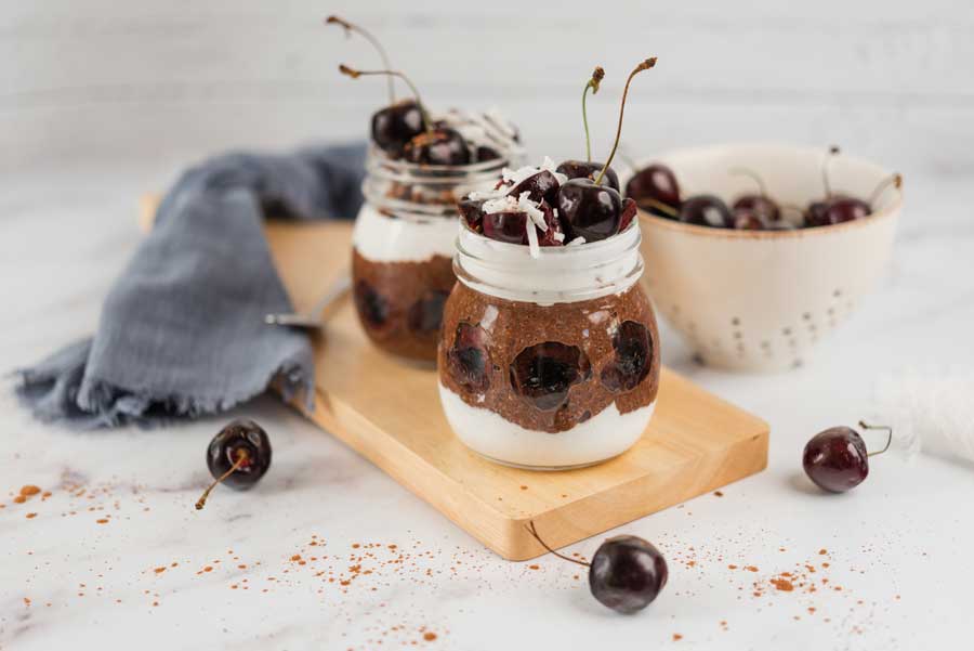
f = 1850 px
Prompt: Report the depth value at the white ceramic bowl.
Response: Roughly 74.8 cm

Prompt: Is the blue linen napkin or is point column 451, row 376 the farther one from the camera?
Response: The blue linen napkin

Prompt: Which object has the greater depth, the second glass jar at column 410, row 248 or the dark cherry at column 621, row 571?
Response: The second glass jar

